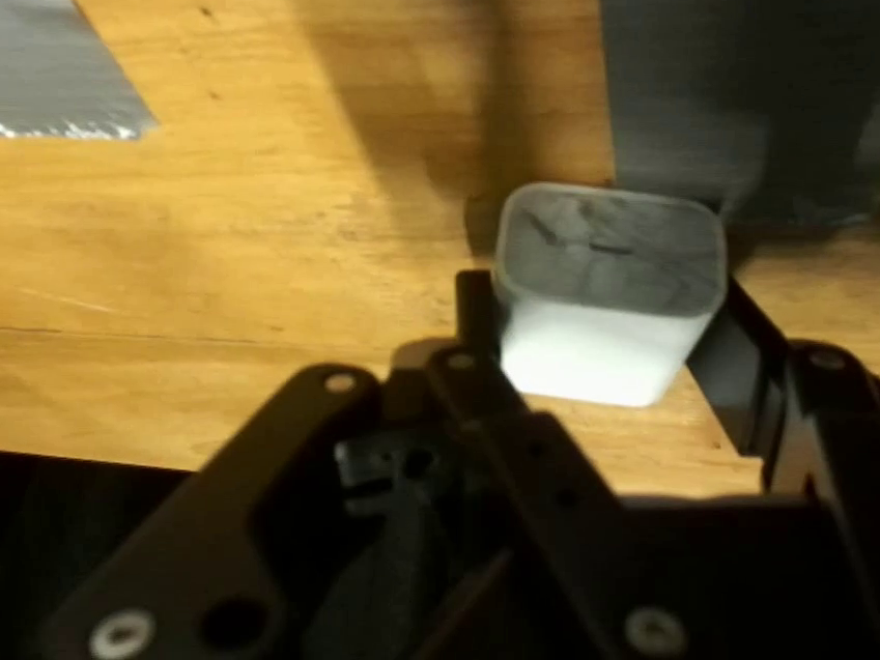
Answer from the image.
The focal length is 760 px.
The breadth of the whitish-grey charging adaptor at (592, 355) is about four centimetres.
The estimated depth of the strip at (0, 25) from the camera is fourteen centimetres.
